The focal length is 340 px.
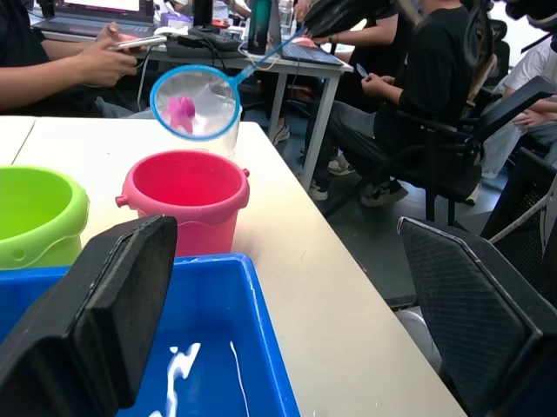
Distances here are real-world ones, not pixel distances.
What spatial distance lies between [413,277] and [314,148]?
1371 mm

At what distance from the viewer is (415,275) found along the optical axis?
9.0 centimetres

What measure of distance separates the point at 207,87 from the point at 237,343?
233mm

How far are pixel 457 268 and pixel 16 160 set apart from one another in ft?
1.702

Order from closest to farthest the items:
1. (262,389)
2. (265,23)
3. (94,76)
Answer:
(262,389) → (94,76) → (265,23)

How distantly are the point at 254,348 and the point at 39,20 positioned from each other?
4.323 ft

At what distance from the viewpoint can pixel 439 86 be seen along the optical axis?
1.015m

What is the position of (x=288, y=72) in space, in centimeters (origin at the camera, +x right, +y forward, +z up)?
(3.3, 116.5, 48.5)

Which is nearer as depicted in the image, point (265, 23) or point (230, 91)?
point (230, 91)

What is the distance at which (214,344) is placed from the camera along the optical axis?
0.786 ft

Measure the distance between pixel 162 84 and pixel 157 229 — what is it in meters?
0.277

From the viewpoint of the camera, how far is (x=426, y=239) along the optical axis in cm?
8.5

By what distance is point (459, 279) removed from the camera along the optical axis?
7.0 centimetres

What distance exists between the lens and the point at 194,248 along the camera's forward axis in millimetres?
277

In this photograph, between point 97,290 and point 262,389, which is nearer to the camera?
point 97,290

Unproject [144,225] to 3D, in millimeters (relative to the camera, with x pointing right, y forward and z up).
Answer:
(-30, 77, -3)

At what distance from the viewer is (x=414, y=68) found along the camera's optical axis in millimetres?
1037

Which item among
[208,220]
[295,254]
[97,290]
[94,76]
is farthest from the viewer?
[94,76]

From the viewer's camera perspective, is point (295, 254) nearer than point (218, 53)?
Yes

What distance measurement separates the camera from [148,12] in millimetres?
1201

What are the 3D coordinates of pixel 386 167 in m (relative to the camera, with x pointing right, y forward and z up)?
(0.393, 1.242, 0.169)

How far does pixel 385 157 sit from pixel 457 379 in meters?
1.236

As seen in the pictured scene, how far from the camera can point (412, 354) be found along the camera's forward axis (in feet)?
0.893
